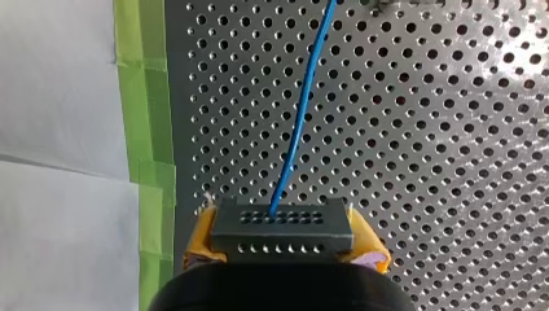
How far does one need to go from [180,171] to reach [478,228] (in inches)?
11.61

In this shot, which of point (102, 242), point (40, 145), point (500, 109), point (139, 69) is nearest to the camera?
point (500, 109)

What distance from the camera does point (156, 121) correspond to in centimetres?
38.6

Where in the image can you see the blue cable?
(301, 117)

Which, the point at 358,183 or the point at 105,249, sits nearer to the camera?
the point at 358,183

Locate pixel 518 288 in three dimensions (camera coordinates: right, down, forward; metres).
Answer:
(0.236, 0.119, 0.381)

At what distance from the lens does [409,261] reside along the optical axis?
1.282ft

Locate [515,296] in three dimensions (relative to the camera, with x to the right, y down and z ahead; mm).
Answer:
(236, 127, 384)

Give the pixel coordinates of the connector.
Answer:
[282,224]

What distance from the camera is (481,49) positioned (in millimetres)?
320

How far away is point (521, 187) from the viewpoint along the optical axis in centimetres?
35.0

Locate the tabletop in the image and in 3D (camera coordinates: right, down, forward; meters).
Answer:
(453,161), at (0.160, -0.005, 0.353)

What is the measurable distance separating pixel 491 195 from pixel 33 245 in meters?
0.512

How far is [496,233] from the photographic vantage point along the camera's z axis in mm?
368

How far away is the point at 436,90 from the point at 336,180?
12.0 centimetres

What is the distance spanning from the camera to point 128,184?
0.416 m

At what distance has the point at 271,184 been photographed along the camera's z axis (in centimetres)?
38.9

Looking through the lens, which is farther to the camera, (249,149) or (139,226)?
(139,226)

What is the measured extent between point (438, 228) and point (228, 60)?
25.4 centimetres

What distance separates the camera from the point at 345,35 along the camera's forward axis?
333 millimetres
